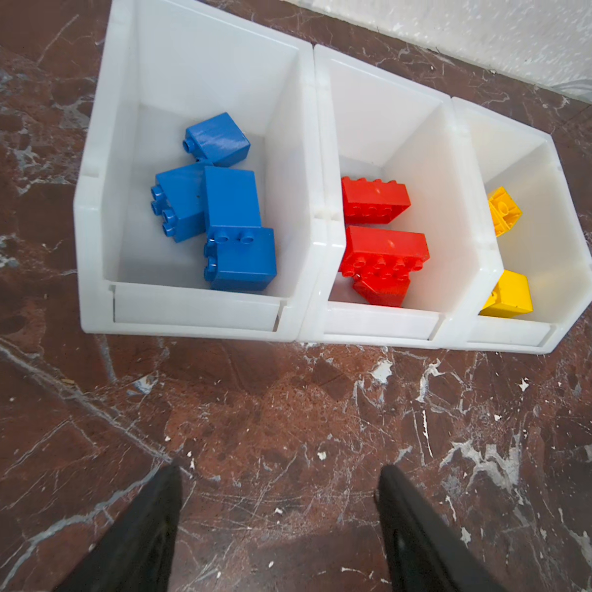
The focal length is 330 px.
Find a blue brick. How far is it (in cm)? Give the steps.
Location: (217, 142)
Endpoints: (191, 154), (242, 133)
Size in the image = sqrt((242 - 191)^2 + (154 - 133)^2) = 55 px
Actual size: about 4.2 cm
Depth = focal length * actual size / size in the image = 330 * 4.2 / 55 = 25.2 cm
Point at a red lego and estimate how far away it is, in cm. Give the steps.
Location: (388, 253)
Endpoints: (382, 278), (388, 230)
Size in the image = sqrt((388 - 382)^2 + (278 - 230)^2) = 48 px
Actual size: about 3.5 cm
Depth = focal length * actual size / size in the image = 330 * 3.5 / 48 = 24.1 cm
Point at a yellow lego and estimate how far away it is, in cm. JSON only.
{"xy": [509, 301], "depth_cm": 28.8}
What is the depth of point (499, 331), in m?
0.262
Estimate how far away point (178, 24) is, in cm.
20.3
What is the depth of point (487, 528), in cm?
25.4
